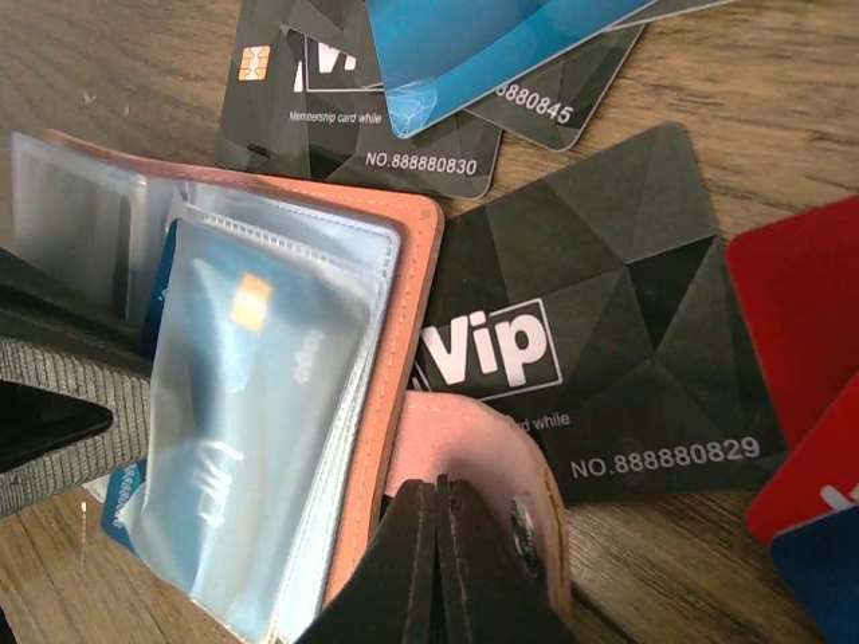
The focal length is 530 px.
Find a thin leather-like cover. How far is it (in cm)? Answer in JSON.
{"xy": [416, 215], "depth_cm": 9.9}
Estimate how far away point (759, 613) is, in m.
0.07
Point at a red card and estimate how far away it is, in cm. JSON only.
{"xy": [795, 267], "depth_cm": 6.9}
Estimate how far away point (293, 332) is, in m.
0.10
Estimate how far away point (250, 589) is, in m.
0.11
